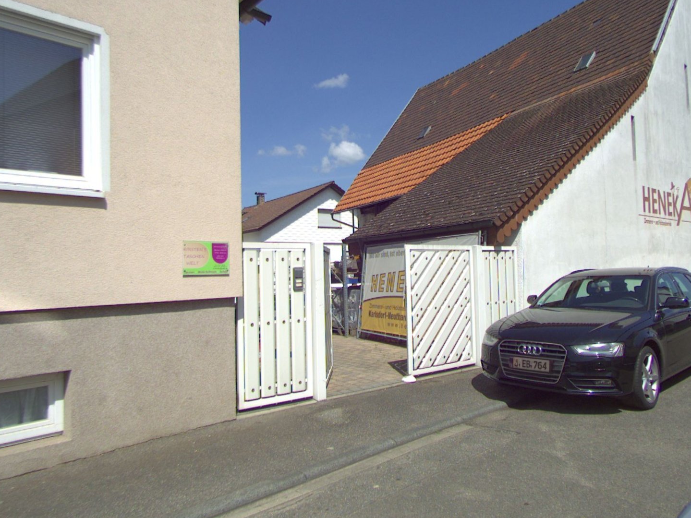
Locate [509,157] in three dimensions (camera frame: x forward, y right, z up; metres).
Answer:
(10.25, 3.52, 2.10)

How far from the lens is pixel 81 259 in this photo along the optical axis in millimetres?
3925

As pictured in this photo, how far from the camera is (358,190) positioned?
21324mm

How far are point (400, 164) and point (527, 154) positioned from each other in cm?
1001

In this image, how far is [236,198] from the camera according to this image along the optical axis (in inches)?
194

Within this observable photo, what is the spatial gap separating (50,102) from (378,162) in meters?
18.4

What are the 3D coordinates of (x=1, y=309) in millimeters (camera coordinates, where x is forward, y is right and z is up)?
(3544, -2593, -366)

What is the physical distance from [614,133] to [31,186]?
10298mm

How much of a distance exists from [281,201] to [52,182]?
31654 mm

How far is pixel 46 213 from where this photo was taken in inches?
148

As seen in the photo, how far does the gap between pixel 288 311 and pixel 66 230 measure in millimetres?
2399

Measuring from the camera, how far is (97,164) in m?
4.06

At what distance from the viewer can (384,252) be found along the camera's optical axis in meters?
9.86

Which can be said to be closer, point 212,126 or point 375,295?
point 212,126

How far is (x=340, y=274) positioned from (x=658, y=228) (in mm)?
7566

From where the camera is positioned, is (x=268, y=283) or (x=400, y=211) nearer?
(x=268, y=283)

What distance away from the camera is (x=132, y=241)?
420cm

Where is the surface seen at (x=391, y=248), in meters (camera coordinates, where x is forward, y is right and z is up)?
(9.61, 0.92, 0.20)

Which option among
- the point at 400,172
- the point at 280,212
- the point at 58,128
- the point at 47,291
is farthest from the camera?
the point at 280,212

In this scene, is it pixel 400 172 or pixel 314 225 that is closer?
pixel 400 172

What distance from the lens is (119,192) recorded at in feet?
13.6

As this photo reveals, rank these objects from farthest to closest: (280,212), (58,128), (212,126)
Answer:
1. (280,212)
2. (212,126)
3. (58,128)

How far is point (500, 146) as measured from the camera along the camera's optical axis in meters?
11.7
